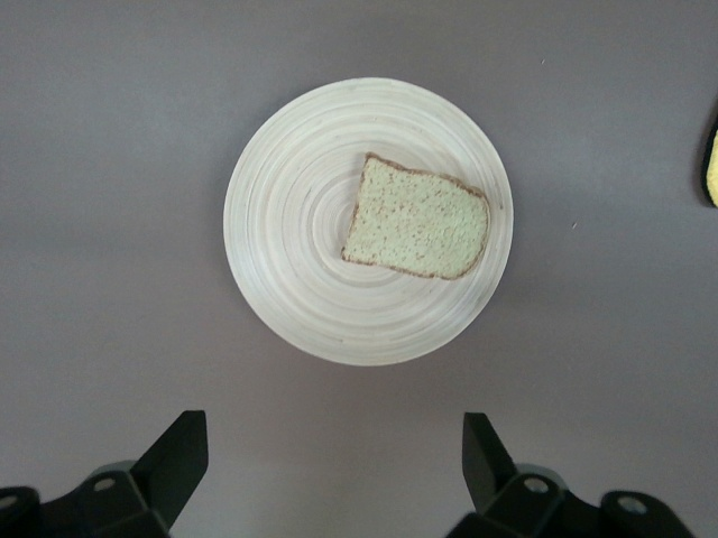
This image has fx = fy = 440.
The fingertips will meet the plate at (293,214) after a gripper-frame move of seven centimetres to the left, ten centimetres up and thirty-two centimetres forward.
